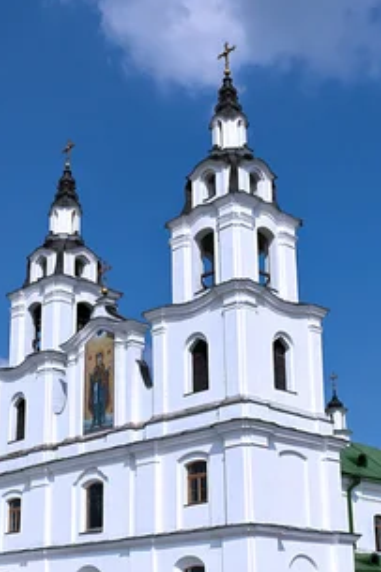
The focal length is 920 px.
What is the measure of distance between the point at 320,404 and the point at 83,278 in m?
13.1

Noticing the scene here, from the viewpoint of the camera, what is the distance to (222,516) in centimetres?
2930

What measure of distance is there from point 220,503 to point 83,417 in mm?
8284

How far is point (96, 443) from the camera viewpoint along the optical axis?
3452 cm

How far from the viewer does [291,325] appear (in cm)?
3300

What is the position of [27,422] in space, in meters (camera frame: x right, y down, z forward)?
(-6.84, 5.73, 38.19)

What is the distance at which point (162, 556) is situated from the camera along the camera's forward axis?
30.6 meters

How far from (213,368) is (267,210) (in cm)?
674

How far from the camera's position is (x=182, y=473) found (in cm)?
3107

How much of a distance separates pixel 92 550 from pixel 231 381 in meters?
8.59

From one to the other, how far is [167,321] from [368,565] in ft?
44.0

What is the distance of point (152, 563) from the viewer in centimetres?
3067

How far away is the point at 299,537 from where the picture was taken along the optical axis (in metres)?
30.0

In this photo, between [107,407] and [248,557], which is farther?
[107,407]

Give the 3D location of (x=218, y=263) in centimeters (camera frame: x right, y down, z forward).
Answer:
(100, -78, 3313)

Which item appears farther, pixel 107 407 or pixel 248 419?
pixel 107 407

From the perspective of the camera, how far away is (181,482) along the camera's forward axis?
31.0 metres

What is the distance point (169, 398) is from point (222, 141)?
10.6 m

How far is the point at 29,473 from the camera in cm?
3666

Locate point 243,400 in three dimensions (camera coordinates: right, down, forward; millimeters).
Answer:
(1701, 3701, 29663)
